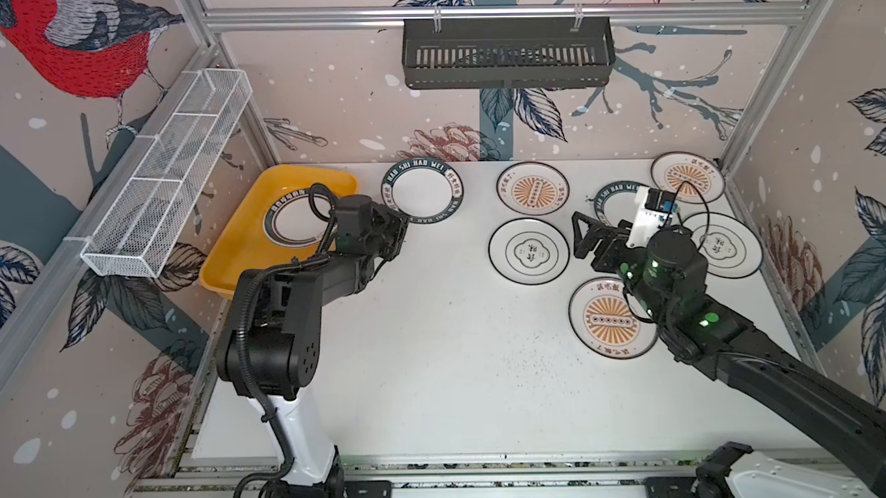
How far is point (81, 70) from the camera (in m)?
0.686
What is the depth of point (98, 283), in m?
0.711
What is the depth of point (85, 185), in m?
0.705
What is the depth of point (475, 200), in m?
1.161
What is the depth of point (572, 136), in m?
1.210
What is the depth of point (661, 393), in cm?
86.2
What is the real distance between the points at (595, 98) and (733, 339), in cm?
71.1
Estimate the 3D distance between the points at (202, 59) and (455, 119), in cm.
54.6
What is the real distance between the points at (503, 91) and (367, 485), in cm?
83.4
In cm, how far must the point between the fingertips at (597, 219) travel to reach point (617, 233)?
10.5
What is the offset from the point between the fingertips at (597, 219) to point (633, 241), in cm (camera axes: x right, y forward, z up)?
2.8, -9.9, -2.8
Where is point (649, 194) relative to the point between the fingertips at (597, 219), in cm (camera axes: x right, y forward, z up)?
4.7, -10.9, 3.8
